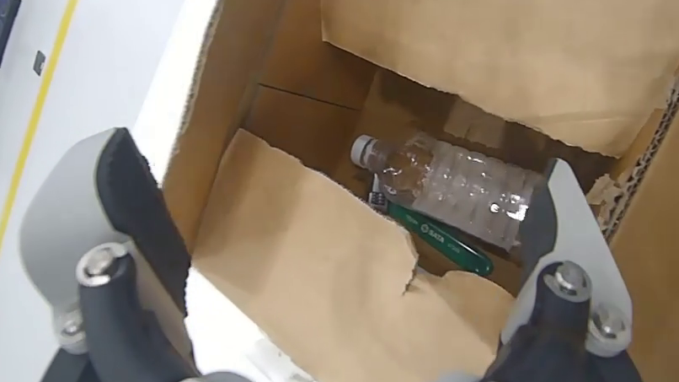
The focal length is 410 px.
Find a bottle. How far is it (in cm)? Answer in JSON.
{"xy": [475, 193], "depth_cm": 34.3}
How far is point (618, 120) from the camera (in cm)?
20.5
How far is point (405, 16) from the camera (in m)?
0.272
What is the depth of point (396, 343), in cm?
22.7
